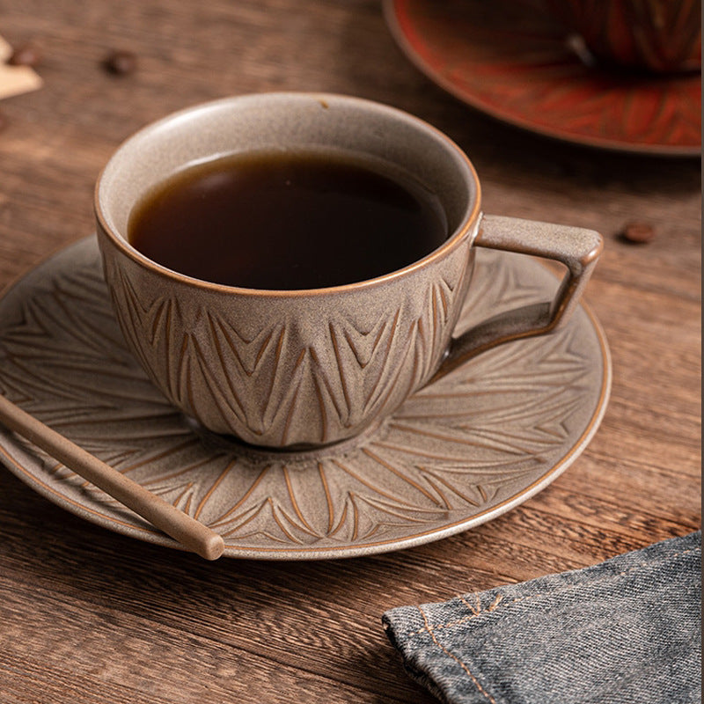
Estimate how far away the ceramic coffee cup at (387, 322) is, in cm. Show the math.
Opposite edges: (97, 243), (601, 243)
Actual size ≈ 13.5 cm
Apparent size = 601 - 97 = 504 px
Focal length ≈ 2570 px
Depth = focal length × actual size / apparent size = 2570 × 13.5 / 504 = 68.8 cm
